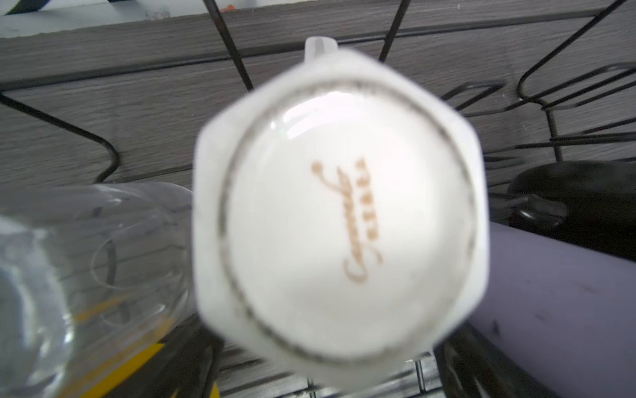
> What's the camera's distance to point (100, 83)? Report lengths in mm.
159 millimeters
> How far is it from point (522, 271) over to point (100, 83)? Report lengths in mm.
266 millimeters
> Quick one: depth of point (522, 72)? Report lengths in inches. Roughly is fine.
8 inches
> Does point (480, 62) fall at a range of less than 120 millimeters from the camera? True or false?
False
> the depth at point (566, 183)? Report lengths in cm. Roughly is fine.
12 centimeters
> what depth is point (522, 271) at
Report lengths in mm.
82 millimeters
